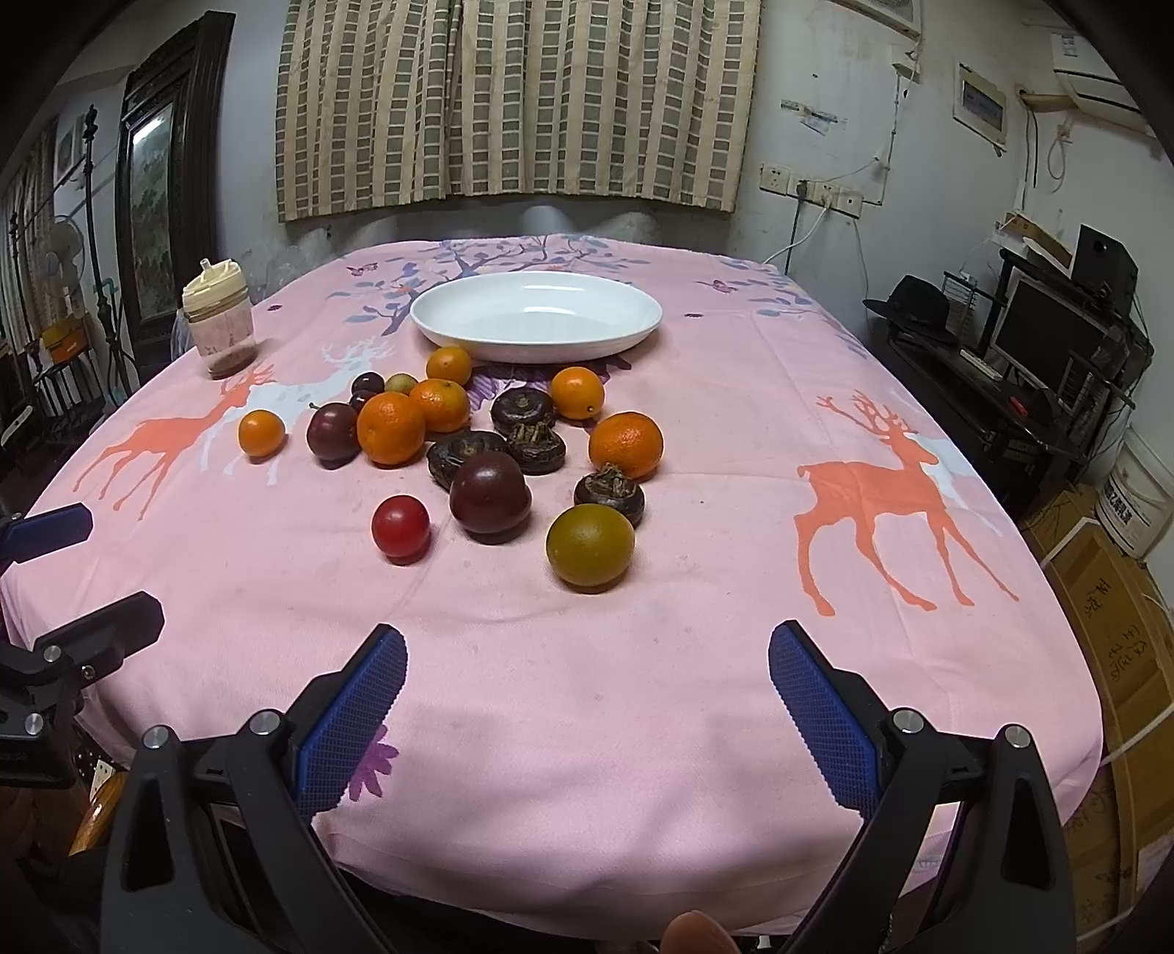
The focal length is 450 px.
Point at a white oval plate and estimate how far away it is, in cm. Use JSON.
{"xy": [507, 316], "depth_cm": 46.6}
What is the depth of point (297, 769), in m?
0.054
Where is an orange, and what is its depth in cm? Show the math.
Location: (629, 442)
Edge pixels: (592, 432), (661, 454)
Apparent span = sqrt((661 - 592)^2 + (454 - 432)^2) = 72 px
Physical span ≈ 4.2 cm
Distance = focal length * physical span / apparent span = 450 * 4.2 / 72 = 26.2 cm
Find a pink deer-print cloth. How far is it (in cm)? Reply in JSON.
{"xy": [601, 763], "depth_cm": 13.4}
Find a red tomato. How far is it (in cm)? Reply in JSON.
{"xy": [401, 528], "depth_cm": 20.3}
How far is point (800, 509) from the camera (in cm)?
25.1
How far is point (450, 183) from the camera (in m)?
0.988
